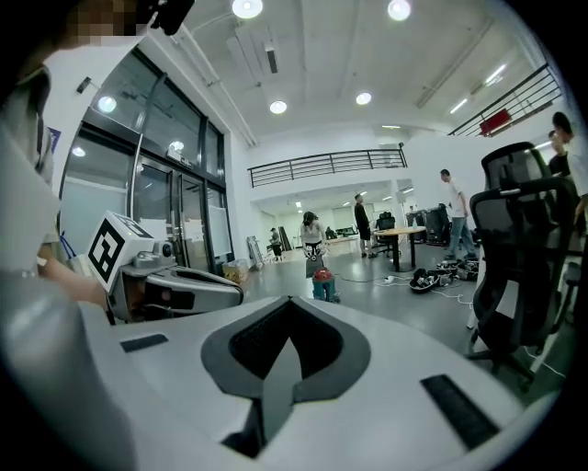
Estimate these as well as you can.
Along the viewing direction, how far away is pixel (360, 229) (meters)? Reply in plain English.
Answer:
The distance from the camera to pixel (360, 229) is 3.90 m.
Along the viewing direction, how far away is pixel (407, 298) (meters)? Reply in plain English.
Answer:
The distance from the camera to pixel (407, 298) is 1.35 m.
Along the viewing direction, how far away is pixel (339, 162) (meters)? Reply in plain English.
Answer:
The distance from the camera to pixel (339, 162) is 4.74 m.
Along the viewing direction, how far away is pixel (240, 206) (meters)? Reply in plain English.
Answer:
The distance from the camera to pixel (240, 206) is 4.10 m.
Along the viewing direction, how far away is pixel (176, 202) (meters)? Reply in plain English.
Answer:
The distance from the camera to pixel (176, 202) is 2.08 m.
Along the viewing direction, how far away is pixel (400, 321) (meters)? Reply in plain English.
Answer:
The distance from the camera to pixel (400, 321) is 1.03 m.
How far is pixel (186, 204) from where the picture was taken (meters)? Reply in plain English.
Answer:
The depth of pixel (186, 204) is 2.31 m.
